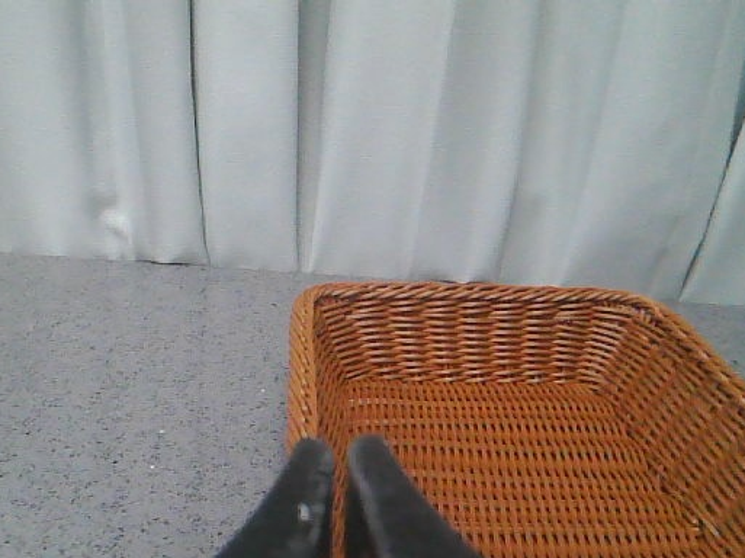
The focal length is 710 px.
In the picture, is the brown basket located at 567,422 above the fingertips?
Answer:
yes
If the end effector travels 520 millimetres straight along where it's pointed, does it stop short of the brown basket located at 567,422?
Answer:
no
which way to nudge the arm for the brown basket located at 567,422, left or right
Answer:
right
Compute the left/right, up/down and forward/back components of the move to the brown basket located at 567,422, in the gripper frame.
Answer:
right 143 millimetres, down 139 millimetres, forward 287 millimetres
